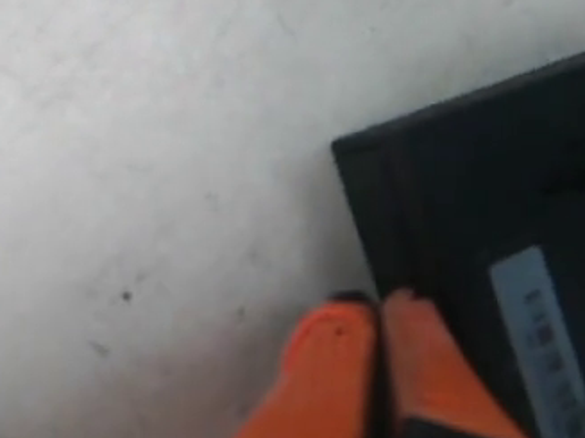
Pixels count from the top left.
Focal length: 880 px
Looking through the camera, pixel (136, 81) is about 12.0 cm away.
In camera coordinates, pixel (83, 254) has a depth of 11.7 cm.
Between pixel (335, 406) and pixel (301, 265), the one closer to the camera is pixel (335, 406).
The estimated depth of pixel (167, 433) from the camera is 12.1 cm.
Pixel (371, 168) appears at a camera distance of 11.6 cm.
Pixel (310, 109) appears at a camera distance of 13.0 cm.
